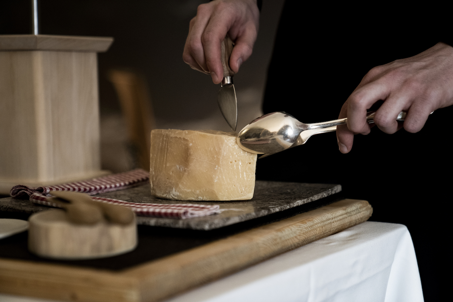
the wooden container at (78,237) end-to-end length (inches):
4.2
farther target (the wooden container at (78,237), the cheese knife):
cheese knife
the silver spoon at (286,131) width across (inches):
1.8
